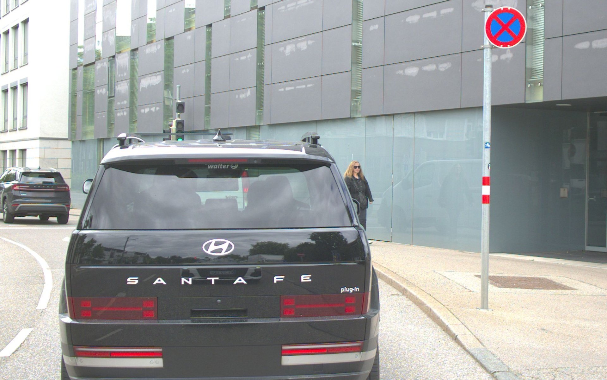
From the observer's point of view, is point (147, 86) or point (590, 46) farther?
point (147, 86)

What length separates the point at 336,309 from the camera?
18.9 feet

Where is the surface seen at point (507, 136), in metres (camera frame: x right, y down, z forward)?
(3.93, -0.95, 20.63)

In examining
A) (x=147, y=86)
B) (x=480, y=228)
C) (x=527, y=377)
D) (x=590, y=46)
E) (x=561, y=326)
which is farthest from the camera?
(x=147, y=86)

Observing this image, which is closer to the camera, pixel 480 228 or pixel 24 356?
pixel 24 356

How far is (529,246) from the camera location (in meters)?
20.8

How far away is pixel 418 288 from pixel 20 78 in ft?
173

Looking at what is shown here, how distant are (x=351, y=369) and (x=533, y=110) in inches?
622

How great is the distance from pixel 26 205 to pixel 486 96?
15.4 m

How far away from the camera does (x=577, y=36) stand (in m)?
18.1

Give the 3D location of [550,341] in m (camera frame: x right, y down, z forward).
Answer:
(2.15, 1.33, 9.37)

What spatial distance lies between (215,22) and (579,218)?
1575 cm

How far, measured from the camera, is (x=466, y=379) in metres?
8.03

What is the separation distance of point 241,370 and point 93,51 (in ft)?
140

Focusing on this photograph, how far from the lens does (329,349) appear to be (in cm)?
584

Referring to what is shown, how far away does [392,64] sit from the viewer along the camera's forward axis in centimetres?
2366

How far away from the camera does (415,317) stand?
11.3 m

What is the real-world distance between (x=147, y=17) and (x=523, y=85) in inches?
904

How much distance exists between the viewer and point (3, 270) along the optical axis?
55.5 ft

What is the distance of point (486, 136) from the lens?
20.7 m

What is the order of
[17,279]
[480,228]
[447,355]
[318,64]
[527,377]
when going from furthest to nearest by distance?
[318,64] > [480,228] > [17,279] > [447,355] > [527,377]

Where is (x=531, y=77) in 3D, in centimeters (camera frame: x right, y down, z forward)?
(411, -192, 1930)

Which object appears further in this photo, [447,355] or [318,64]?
[318,64]
